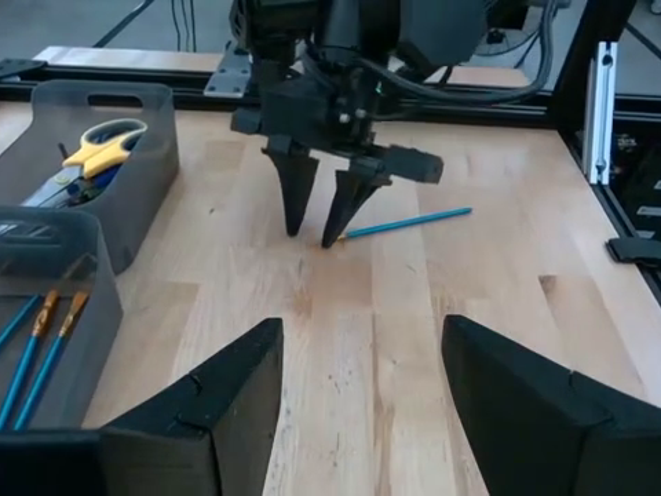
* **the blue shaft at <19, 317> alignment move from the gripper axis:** Left by 23.5 centimetres; down by 10.4 centimetres
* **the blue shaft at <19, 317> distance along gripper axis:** 19.8 centimetres
